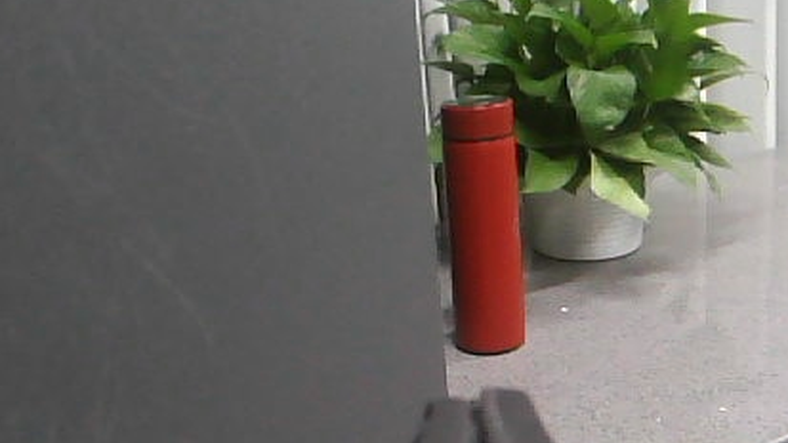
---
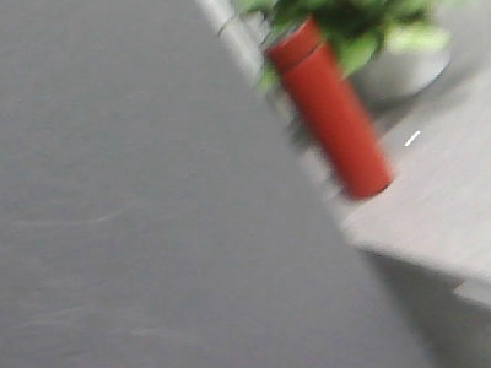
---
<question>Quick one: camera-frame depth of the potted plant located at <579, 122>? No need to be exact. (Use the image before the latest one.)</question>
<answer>I'd estimate 899 mm.</answer>
